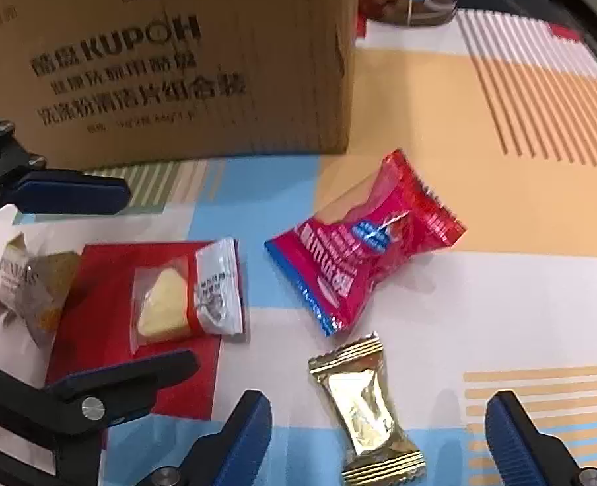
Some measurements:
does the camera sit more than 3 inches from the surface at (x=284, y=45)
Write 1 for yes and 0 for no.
1

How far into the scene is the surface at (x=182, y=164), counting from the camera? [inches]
9.3 inches.

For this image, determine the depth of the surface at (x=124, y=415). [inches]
4.3 inches.

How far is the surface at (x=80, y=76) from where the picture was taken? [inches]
7.1 inches.

